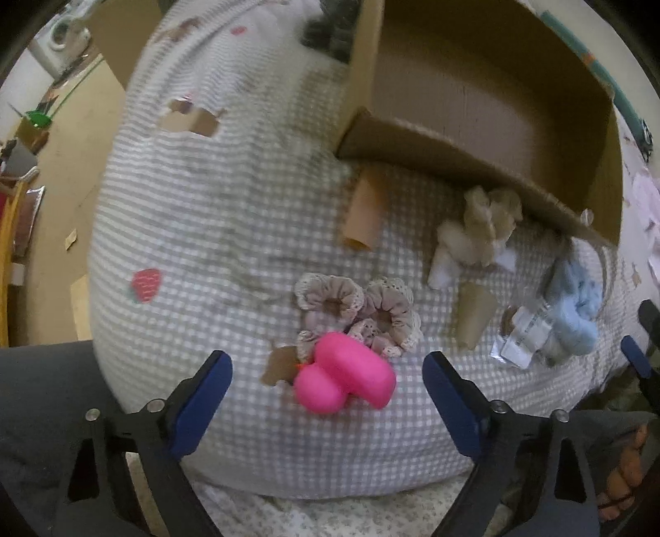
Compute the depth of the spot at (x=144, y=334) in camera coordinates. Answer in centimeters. It's roughly 12.9cm from the lens.
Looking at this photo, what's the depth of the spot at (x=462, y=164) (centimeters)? Approximately 11.1cm.
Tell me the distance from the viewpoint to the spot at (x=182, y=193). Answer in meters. Depth: 0.150m.
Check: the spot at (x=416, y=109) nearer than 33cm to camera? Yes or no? Yes.
